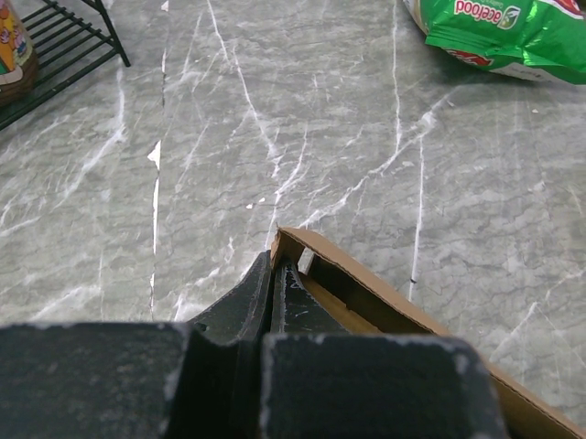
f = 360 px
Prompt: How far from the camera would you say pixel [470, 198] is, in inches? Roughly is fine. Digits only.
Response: 11

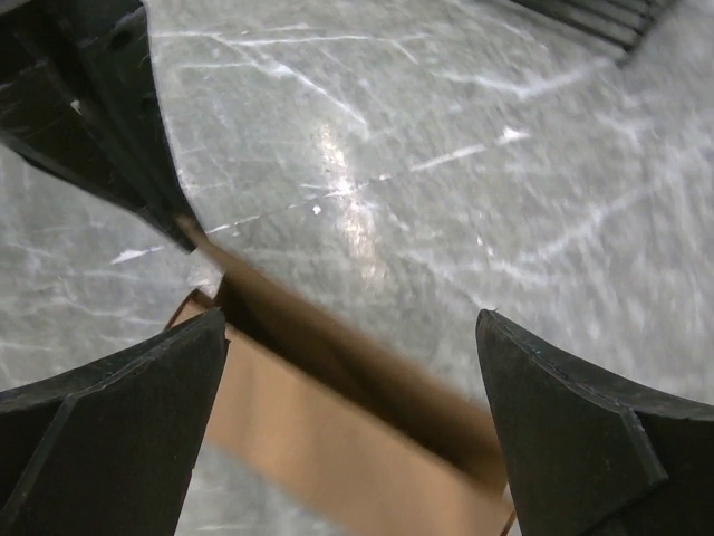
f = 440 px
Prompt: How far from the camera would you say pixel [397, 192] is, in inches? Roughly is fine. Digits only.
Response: 13

